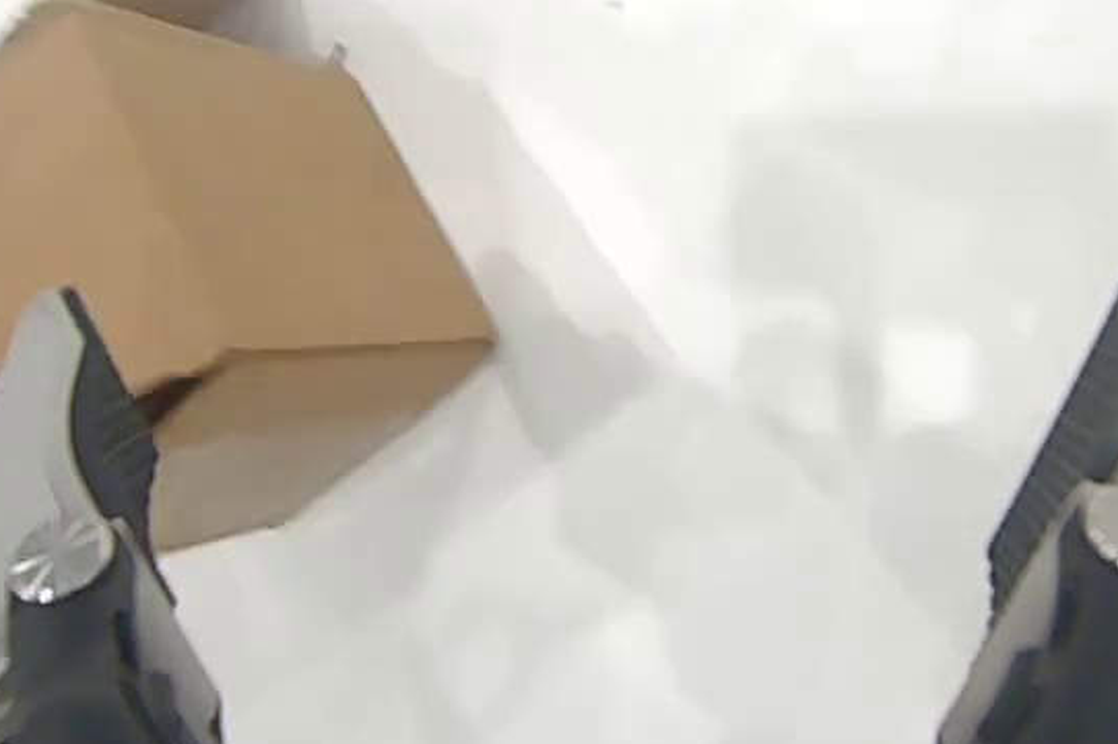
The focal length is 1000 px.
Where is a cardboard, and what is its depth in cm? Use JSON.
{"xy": [260, 266], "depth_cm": 17.3}
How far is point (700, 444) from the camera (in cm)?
19.9
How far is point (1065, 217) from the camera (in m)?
0.17
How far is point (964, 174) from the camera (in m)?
0.18
